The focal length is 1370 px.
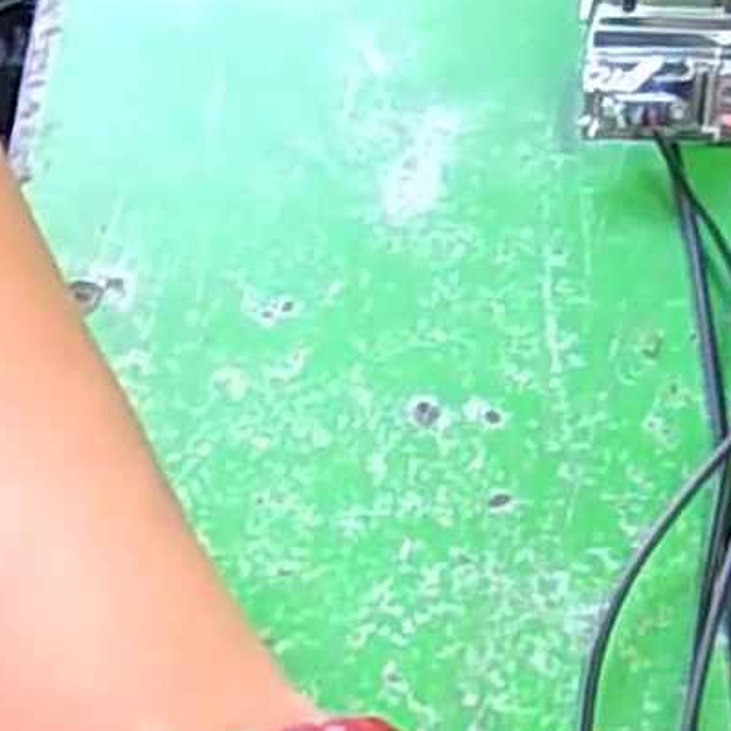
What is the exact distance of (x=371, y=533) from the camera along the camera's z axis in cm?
24.7

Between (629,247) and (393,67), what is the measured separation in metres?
0.08

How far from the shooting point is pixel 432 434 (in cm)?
25.6

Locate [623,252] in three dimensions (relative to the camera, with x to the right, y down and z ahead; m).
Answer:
(0.052, -0.023, 0.274)

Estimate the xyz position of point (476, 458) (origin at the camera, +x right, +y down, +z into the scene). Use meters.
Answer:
(0.021, 0.017, 0.252)

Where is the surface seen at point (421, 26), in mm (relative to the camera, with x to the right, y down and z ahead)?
(13, -80, 322)

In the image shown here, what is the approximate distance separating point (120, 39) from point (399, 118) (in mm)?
77

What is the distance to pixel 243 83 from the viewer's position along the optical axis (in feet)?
1.06

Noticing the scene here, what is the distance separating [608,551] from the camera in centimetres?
23.7

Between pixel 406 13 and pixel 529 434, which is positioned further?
pixel 406 13

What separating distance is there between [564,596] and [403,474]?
0.04 meters

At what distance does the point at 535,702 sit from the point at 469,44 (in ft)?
0.52

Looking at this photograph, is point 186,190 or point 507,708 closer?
point 507,708

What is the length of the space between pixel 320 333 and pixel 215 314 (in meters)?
0.02

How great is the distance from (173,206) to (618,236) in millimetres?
96

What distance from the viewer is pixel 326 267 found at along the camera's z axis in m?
0.28

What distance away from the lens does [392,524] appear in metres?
0.25

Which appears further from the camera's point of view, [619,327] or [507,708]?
[619,327]

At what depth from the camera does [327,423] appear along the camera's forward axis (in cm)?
26.1

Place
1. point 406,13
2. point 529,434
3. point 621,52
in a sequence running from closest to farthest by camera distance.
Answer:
point 529,434
point 621,52
point 406,13

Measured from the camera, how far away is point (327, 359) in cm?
27.0

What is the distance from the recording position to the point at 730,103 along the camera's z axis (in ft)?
0.93

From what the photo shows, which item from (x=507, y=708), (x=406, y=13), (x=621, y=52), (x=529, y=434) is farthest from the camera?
(x=406, y=13)
